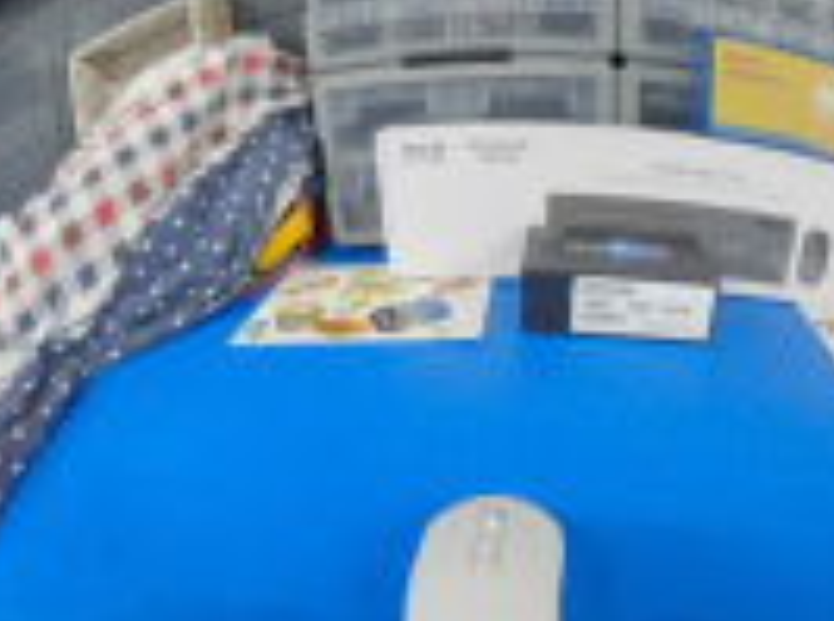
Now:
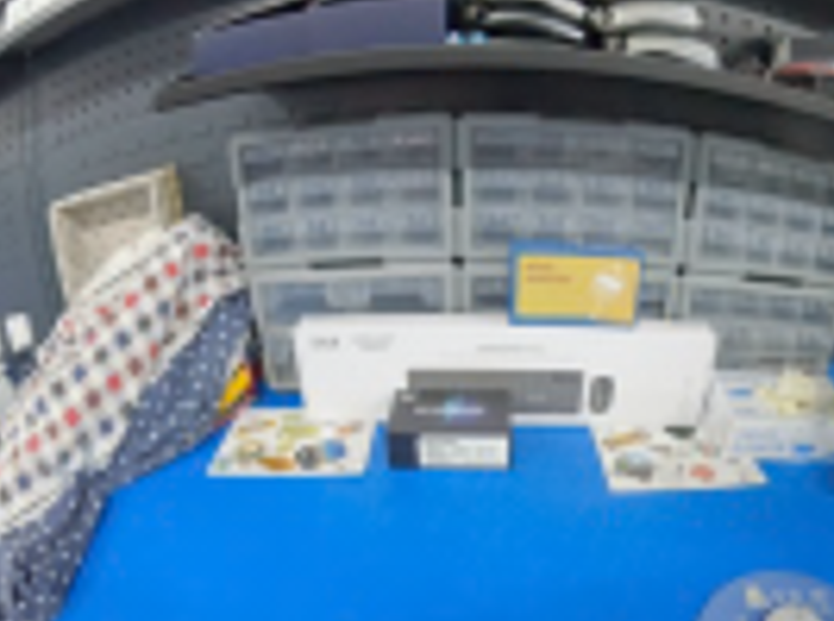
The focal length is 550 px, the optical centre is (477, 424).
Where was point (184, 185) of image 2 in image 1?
[237, 11]
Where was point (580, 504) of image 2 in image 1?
[813, 400]
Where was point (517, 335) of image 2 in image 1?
[711, 154]
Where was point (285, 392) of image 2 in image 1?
[358, 247]
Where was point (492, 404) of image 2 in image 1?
[676, 249]
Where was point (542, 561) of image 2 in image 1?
[796, 483]
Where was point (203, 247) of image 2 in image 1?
[255, 58]
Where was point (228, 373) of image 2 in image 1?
[276, 211]
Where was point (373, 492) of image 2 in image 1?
[494, 364]
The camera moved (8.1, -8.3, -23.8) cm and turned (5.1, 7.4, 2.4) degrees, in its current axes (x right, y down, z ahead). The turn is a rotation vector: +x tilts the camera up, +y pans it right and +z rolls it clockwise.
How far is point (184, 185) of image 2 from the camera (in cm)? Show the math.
In image 1: (237, 11)
Lens distortion: too large to triangulate
Depth by eye ≈ 74.4 cm
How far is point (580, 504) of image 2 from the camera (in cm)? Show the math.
In image 1: (813, 400)
Lens distortion: too large to triangulate
Depth by eye ≈ 59.1 cm
